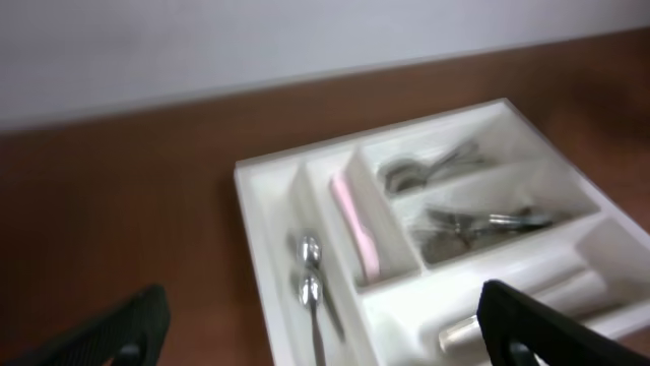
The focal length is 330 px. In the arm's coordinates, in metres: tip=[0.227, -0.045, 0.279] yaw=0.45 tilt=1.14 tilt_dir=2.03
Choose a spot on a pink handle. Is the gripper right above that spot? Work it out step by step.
Pink handle: at (367, 248)
Spot straight below the gripper: below the picture
Error right in the picture: about 0.047 m
Error up in the picture: about 0.166 m
Picture right, in the arm's axes = (cos(yaw), sin(yaw)) = (cos(0.45), sin(0.45)) = (0.900, 0.435)
Picture up, in the arm's axes = (-sin(yaw), cos(yaw)) = (-0.435, 0.900)
Move = error right * picture right + error up * picture up = 0.047 * (0.900, 0.435) + 0.166 * (-0.435, 0.900) = (-0.030, 0.170) m
Goal = tip + move = (0.227, -0.045) + (-0.030, 0.170) = (0.197, 0.125) m
Length of the move = sqrt((-0.030)^2 + 0.170^2) = 0.173 m
Lined up (within 0.02 m)? 0.173 >= 0.02, so no
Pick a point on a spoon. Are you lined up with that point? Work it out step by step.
Spoon: at (310, 288)
Spot straight below the gripper: below the picture
Error right in the picture: about -0.022 m
Error up in the picture: about 0.106 m
Picture right, in the arm's axes = (cos(yaw), sin(yaw)) = (cos(0.45), sin(0.45)) = (0.900, 0.435)
Picture up, in the arm's axes = (-sin(yaw), cos(yaw)) = (-0.435, 0.900)
Move = error right * picture right + error up * picture up = -0.022 * (0.900, 0.435) + 0.106 * (-0.435, 0.900) = (-0.066, 0.086) m
Goal = tip + move = (0.227, -0.045) + (-0.066, 0.086) = (0.161, 0.041) m
Length of the move = sqrt((-0.066)^2 + 0.086^2) = 0.108 m
Lined up (within 0.02 m)? 0.108 >= 0.02, so no
